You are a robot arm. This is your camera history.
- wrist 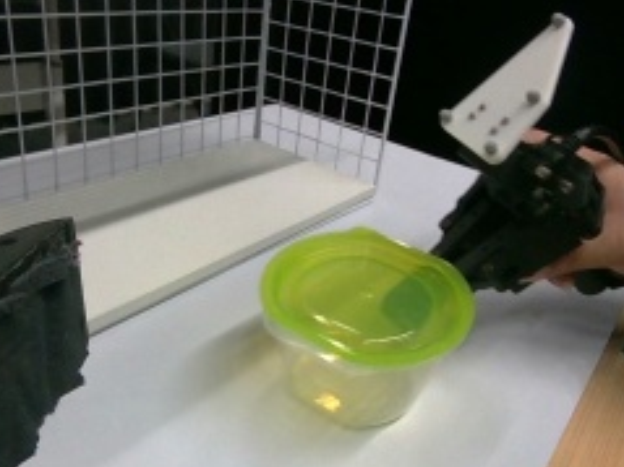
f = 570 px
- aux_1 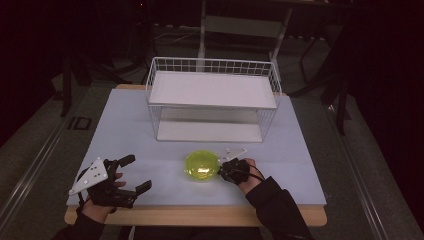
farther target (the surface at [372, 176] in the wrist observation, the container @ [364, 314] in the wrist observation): The surface at [372, 176] in the wrist observation
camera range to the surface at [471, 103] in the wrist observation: 0.309 meters
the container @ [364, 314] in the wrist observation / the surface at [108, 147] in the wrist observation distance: 0.365 meters
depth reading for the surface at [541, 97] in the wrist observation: 0.276 meters
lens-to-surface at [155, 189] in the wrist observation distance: 0.473 meters
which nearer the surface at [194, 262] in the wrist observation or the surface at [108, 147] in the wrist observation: The surface at [194, 262] in the wrist observation
